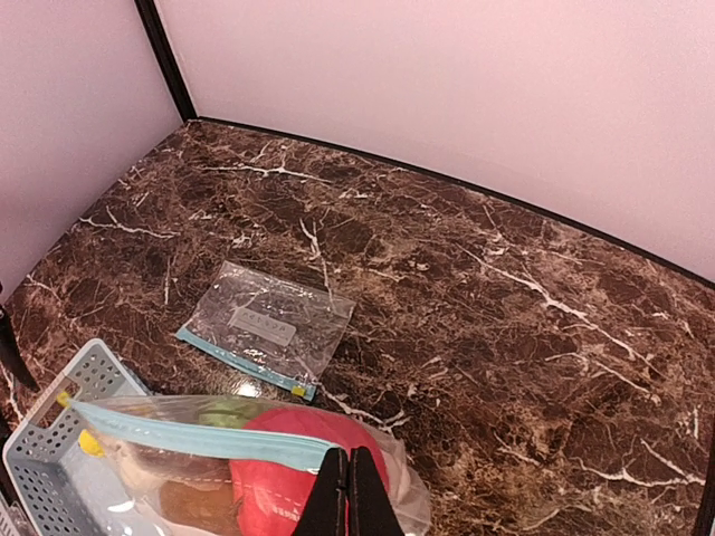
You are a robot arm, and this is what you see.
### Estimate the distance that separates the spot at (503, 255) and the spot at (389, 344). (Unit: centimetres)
19.8cm

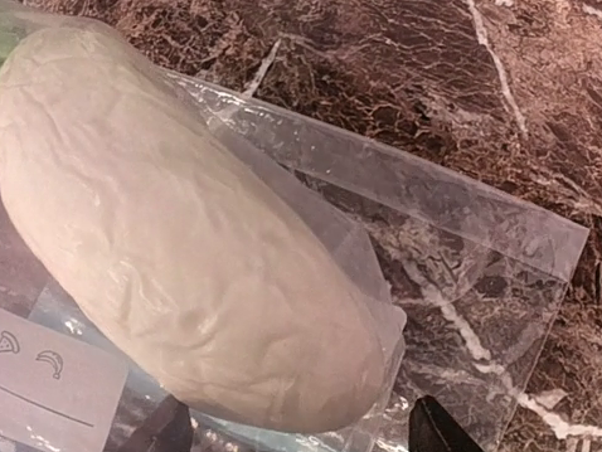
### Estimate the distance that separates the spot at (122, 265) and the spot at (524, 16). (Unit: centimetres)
17.8cm

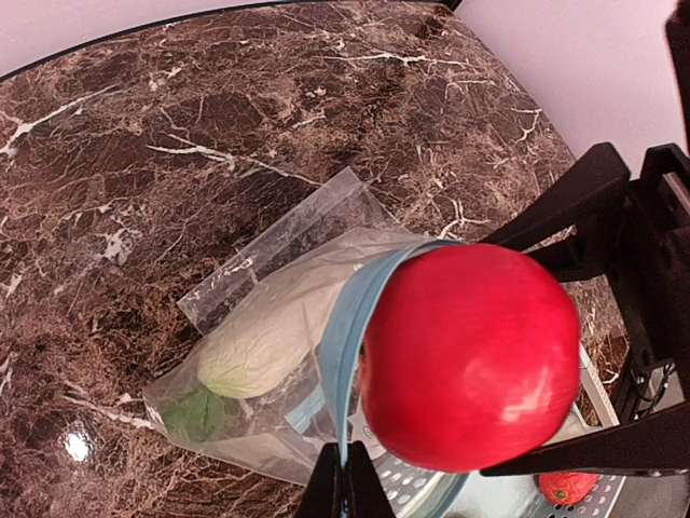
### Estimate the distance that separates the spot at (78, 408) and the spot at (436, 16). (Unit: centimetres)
75.8cm

